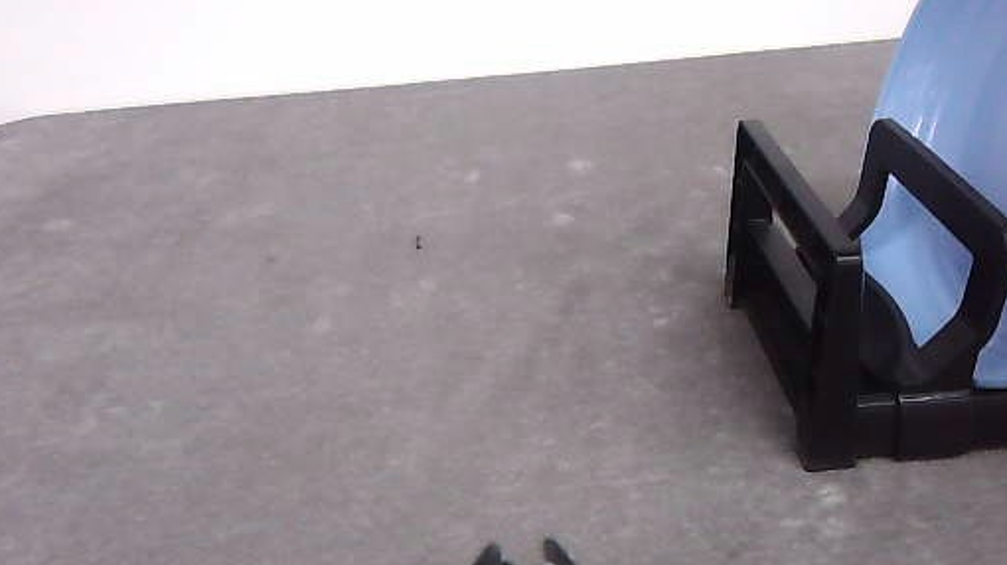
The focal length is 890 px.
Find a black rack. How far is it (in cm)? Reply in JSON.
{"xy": [865, 390], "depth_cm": 30.4}
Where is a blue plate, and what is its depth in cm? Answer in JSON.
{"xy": [1006, 78], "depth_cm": 35.0}
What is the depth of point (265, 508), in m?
0.307
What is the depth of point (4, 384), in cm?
38.5
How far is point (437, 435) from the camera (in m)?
0.333
